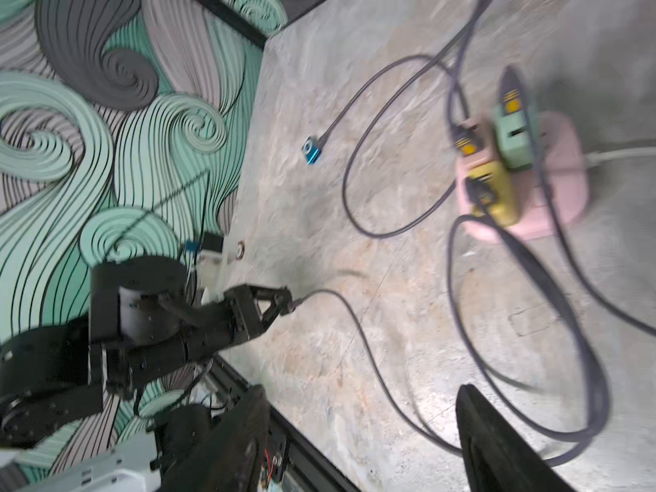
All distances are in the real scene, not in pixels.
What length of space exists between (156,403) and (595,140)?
87.3 centimetres

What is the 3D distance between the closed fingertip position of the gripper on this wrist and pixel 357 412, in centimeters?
29.4

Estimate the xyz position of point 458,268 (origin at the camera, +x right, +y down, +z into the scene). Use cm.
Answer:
(14.0, 2.2, 28.2)

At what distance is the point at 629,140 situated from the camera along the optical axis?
0.650 feet

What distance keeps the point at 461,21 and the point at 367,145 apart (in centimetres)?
17.9

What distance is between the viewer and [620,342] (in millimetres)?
187

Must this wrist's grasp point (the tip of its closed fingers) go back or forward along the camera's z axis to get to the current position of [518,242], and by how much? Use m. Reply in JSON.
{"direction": "forward", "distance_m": 0.137}

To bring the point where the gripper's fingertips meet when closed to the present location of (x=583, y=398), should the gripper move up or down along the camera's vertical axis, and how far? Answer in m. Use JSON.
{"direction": "down", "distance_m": 0.063}

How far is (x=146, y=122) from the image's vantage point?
60.2cm

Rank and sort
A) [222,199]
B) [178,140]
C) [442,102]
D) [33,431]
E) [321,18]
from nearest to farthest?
[33,431] < [442,102] < [321,18] < [178,140] < [222,199]

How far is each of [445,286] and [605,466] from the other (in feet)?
0.56

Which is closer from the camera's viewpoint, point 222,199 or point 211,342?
point 211,342

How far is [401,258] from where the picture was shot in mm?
335

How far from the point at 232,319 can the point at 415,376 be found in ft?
0.73

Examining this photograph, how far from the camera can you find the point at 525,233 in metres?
0.22

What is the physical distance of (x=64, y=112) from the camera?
52.7cm

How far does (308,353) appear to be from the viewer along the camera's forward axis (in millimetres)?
426

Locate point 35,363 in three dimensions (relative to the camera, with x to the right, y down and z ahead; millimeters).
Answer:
(-228, 86, 246)

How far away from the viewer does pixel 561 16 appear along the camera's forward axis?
0.24 meters

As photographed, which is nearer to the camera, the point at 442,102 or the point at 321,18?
the point at 442,102

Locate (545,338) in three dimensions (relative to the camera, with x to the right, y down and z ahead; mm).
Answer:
(187, 74, 219)

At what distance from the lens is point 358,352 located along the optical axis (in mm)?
361

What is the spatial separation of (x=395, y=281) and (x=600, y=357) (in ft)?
0.64

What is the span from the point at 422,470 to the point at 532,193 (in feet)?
0.91

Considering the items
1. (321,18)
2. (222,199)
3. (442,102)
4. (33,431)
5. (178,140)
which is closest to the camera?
(33,431)

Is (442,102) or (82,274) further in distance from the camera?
(82,274)

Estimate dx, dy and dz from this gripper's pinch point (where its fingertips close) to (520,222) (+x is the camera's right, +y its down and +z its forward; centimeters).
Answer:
(15.2, -6.8, 12.3)
